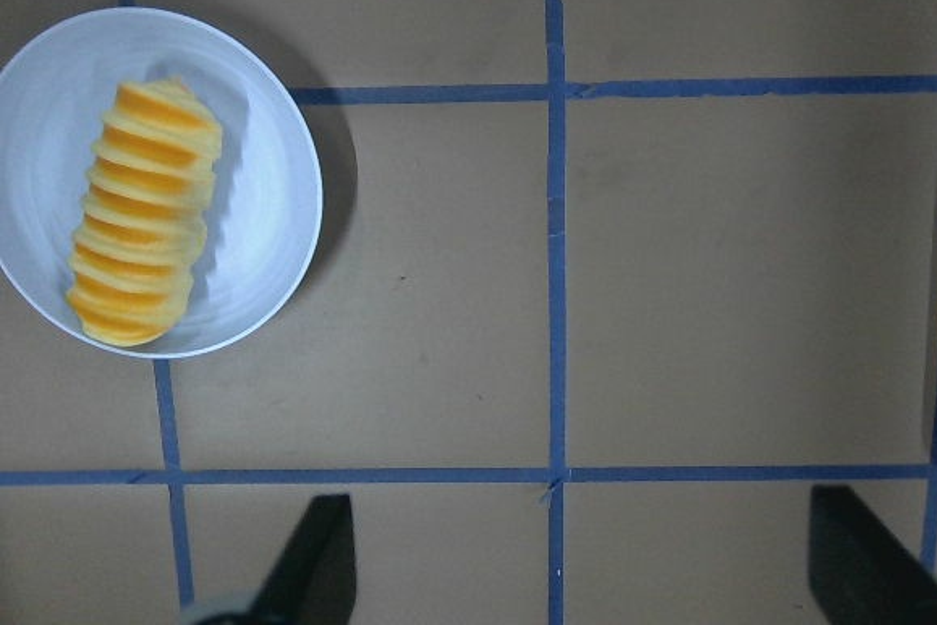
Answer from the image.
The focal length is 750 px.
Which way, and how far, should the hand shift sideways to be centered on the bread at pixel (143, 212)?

left 8.5 inches

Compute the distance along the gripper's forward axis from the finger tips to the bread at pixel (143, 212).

9.8 inches

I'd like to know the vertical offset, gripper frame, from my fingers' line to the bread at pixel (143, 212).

up 1.9 inches

